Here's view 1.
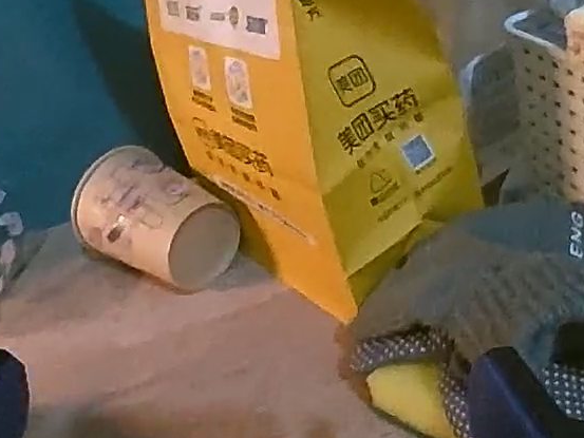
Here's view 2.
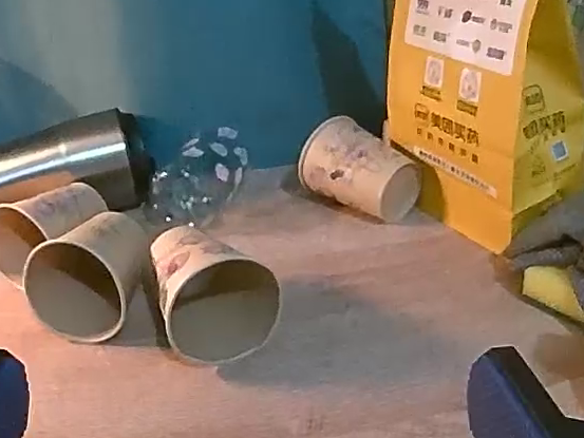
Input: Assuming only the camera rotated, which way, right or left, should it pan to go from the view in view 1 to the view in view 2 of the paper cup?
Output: left
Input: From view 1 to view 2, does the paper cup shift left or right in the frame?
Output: right
